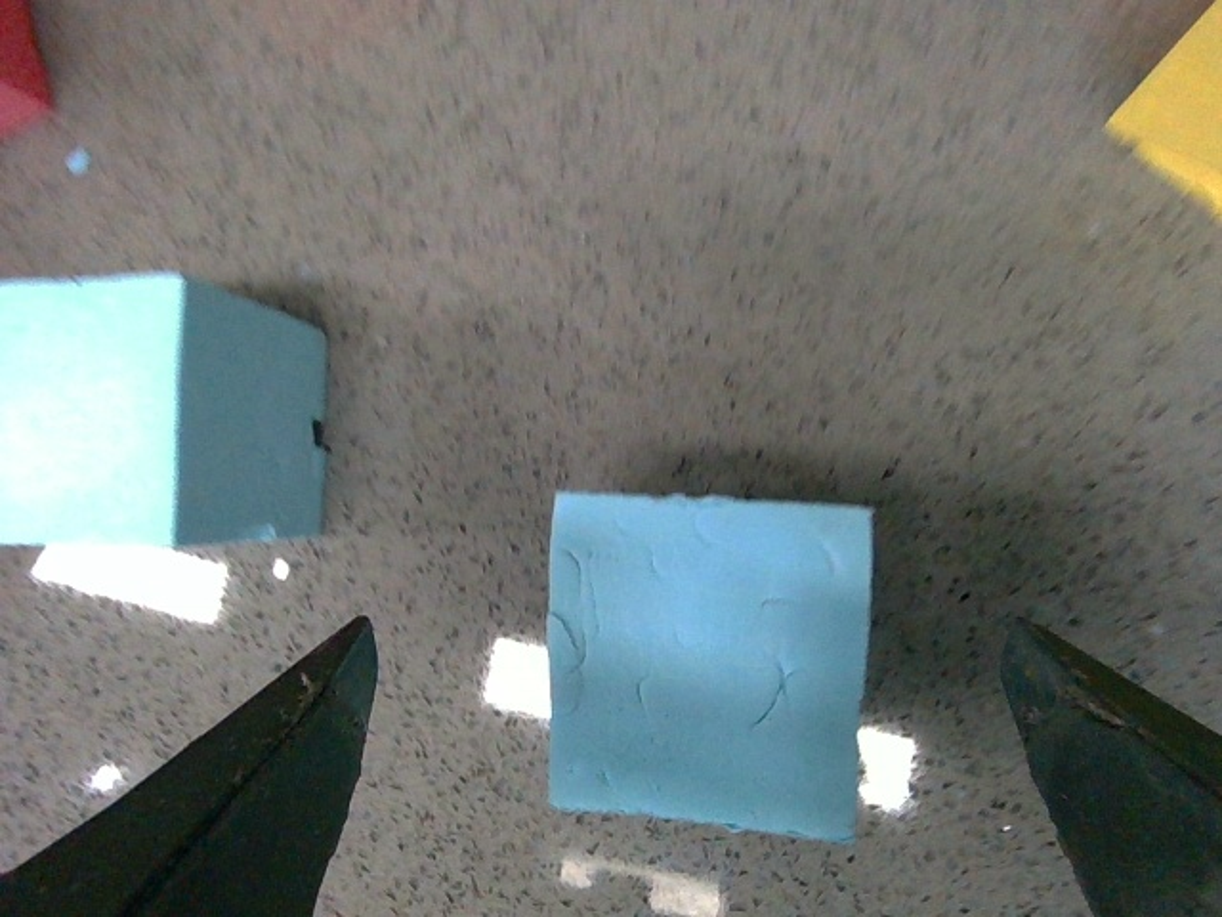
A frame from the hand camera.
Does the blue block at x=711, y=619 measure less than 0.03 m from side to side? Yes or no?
No.
